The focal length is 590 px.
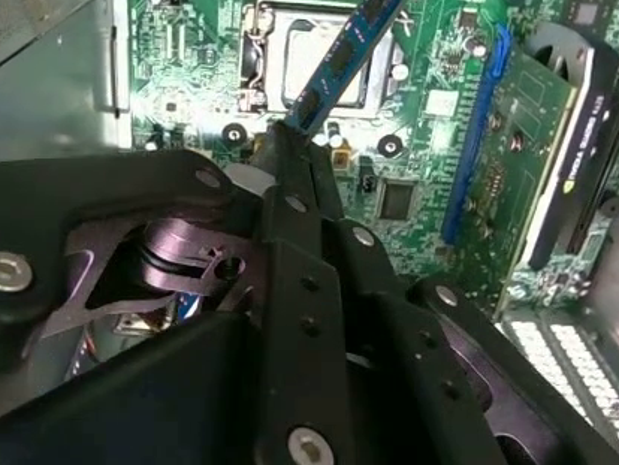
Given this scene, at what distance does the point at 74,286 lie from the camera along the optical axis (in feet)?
0.297

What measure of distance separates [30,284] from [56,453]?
0.021 metres

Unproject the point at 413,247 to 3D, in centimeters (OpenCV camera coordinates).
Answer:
(5.4, 0.8, 31.9)

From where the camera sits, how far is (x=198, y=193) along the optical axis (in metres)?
0.107

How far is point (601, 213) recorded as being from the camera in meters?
0.305

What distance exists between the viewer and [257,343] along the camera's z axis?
7.9cm

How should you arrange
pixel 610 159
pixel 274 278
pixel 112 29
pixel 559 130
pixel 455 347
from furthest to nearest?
pixel 610 159, pixel 112 29, pixel 559 130, pixel 455 347, pixel 274 278

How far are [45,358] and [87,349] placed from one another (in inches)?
2.07

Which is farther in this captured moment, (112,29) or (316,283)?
(112,29)

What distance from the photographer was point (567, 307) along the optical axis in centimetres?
34.4

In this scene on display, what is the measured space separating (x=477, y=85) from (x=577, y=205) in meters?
0.080

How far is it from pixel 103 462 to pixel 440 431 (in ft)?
0.138

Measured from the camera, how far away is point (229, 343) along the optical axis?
0.084 meters

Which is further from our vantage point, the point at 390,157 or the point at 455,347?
the point at 390,157

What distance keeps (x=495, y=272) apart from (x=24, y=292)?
0.215 m

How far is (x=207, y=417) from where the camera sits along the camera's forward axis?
2.79 inches

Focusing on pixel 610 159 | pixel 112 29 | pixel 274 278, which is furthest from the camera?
pixel 610 159

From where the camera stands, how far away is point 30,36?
169 millimetres

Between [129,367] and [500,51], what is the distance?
0.226m

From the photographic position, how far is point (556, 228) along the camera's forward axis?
233 mm

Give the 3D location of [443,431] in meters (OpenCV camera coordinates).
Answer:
(0.017, 0.025, 0.079)

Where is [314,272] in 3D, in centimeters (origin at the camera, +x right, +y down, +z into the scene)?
(0.1, 0.7, 9.8)

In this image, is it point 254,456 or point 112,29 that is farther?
point 112,29
